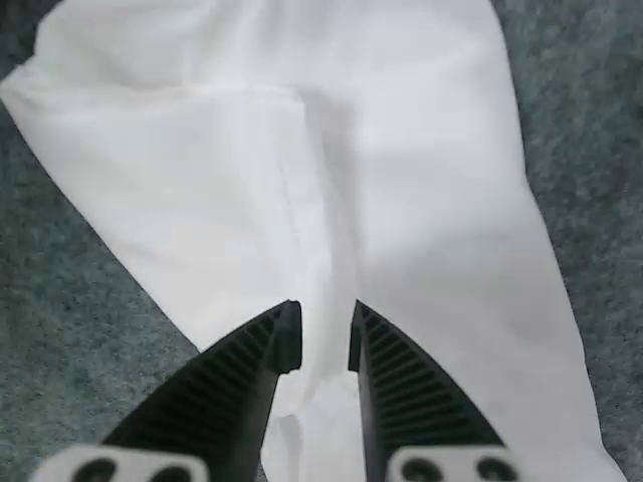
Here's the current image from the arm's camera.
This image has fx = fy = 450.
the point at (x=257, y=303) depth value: 6 inches.
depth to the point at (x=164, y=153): 6 inches.
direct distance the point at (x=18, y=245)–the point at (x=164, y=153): 3 inches.
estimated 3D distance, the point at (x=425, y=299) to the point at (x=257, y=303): 2 inches.
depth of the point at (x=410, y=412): 4 inches.
